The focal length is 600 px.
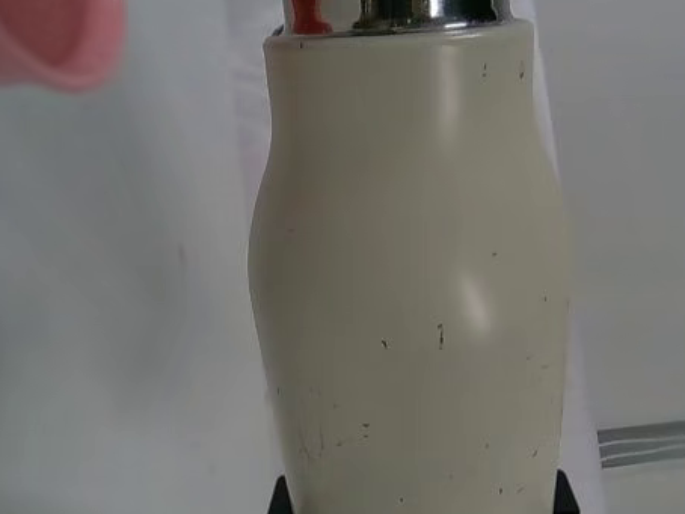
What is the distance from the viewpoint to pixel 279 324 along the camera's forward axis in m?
0.121

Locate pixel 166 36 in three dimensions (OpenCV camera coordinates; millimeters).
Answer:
(-117, -147, 422)

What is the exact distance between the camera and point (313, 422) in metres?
0.125

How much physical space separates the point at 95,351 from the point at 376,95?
0.707ft

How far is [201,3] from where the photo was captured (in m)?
0.512

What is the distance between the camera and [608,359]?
70.8 centimetres

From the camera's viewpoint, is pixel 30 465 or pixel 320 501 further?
pixel 30 465

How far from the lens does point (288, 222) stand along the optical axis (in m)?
0.113

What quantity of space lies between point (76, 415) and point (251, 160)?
1.268ft

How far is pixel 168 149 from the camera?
392mm

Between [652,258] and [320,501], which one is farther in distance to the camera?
[652,258]

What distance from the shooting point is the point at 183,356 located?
36.3cm

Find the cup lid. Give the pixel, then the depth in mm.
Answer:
(9, 5), 128 mm

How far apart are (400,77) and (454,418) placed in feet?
0.212

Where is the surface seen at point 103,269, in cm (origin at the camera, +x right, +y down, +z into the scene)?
(-11.1, 0.6, 28.9)

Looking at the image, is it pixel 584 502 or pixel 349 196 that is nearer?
pixel 349 196

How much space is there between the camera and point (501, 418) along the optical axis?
11.7 centimetres

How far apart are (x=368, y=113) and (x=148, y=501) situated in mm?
258
